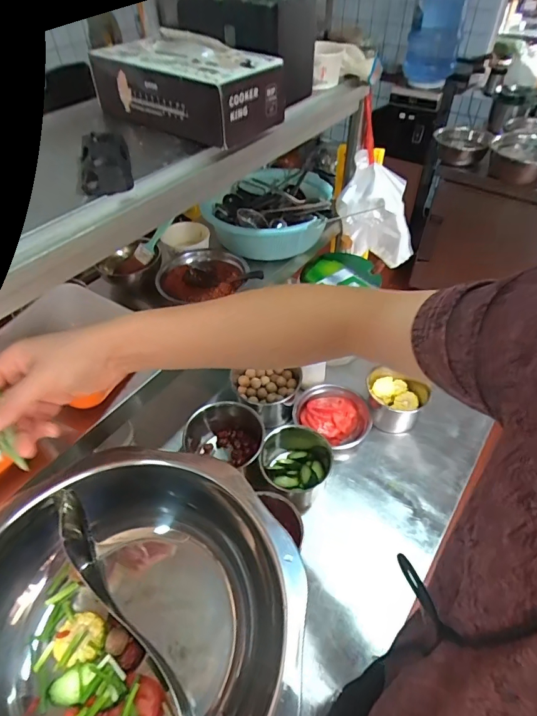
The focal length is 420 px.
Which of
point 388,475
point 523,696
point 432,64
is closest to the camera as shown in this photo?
point 523,696

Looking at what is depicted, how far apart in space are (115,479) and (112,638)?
166mm

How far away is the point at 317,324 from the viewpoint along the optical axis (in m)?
0.419

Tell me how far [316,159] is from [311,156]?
30mm

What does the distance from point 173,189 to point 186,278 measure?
0.266 metres

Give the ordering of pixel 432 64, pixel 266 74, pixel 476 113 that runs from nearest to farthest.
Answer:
pixel 266 74
pixel 432 64
pixel 476 113

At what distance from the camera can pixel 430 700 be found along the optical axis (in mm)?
331

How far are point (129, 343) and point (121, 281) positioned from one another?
38.7 cm

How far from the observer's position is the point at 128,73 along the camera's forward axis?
52.6cm

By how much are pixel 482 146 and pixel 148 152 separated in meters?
1.606

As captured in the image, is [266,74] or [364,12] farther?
[364,12]

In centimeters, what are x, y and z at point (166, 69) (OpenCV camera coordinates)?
(-11.9, -33.6, 48.8)

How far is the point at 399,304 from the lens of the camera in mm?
401

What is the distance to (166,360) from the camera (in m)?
0.439

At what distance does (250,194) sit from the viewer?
2.964 feet

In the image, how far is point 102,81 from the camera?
1.866 ft

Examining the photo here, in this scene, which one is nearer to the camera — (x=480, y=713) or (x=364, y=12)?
(x=480, y=713)

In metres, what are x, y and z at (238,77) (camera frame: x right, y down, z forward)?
(-0.035, -0.319, 0.476)

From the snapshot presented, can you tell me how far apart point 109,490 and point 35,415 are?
0.138m

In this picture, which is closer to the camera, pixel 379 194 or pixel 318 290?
pixel 318 290

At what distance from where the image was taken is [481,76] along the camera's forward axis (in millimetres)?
2083

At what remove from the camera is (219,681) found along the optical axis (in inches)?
17.33

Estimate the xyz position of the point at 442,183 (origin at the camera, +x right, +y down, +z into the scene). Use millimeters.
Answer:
(705, -705, 1689)
